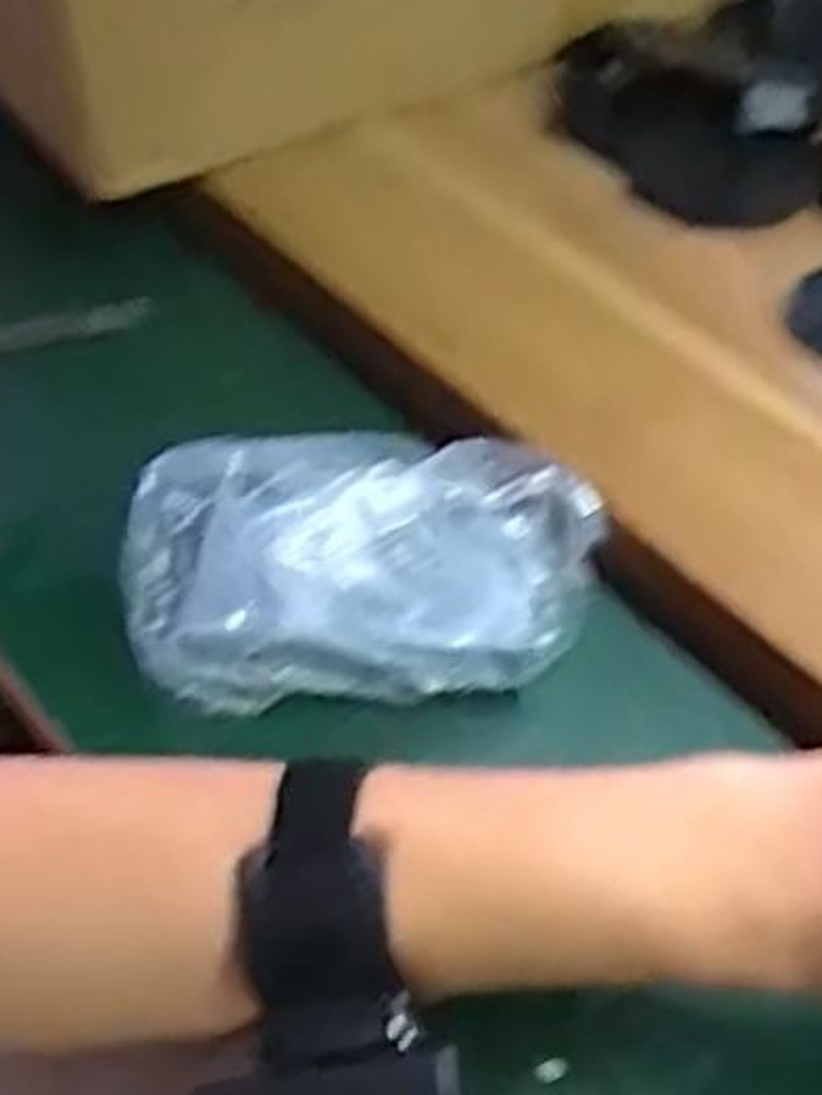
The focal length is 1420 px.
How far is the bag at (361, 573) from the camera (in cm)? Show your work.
Edges: (118, 562), (607, 535)
Real size ≈ 15.1 cm
Size in pixels = √((607 − 118)² + (562 − 535)²) = 490 px
Distance = focal length × real size / size in pixels = 1420 × 15.1 / 490 = 43.8 cm
